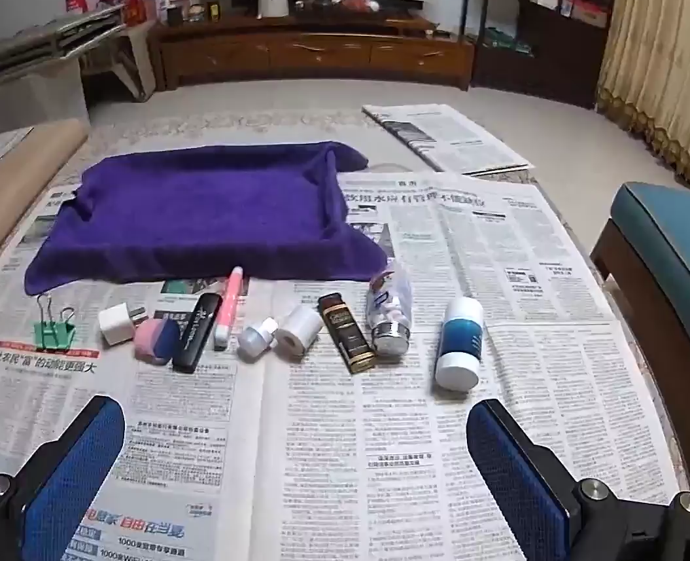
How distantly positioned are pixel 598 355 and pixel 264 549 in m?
0.34

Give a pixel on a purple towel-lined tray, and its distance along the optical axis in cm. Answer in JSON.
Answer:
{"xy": [210, 215], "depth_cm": 44.8}

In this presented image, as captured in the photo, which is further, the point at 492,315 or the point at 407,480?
the point at 492,315

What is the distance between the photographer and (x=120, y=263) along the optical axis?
359mm

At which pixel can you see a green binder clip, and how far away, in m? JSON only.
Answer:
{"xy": [53, 336], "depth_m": 0.309}

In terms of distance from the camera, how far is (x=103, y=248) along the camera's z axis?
353 millimetres

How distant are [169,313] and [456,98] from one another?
213.8cm

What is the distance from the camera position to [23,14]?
164.6cm

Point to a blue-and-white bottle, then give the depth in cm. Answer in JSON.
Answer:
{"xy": [460, 353], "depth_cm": 30.0}

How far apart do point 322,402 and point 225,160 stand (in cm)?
36.4

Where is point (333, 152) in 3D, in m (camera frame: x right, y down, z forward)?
(-0.013, -0.165, 0.504)

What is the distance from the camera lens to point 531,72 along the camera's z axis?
2.17 metres

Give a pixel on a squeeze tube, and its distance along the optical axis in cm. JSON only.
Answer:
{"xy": [391, 317], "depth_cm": 32.7}

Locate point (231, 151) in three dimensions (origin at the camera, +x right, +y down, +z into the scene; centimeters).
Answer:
(-14.9, -17.5, 50.9)

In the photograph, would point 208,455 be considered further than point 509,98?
No

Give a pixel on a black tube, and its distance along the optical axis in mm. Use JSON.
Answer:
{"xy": [198, 333], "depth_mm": 323}

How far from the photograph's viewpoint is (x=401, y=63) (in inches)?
80.25

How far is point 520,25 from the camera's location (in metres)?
2.15

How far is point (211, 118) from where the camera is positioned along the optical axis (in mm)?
674

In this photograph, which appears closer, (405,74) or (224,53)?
(224,53)

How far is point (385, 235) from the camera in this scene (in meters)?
0.45

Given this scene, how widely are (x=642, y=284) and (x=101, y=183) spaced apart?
1.07 meters

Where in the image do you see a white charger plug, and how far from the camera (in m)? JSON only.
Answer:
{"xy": [118, 325], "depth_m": 0.306}
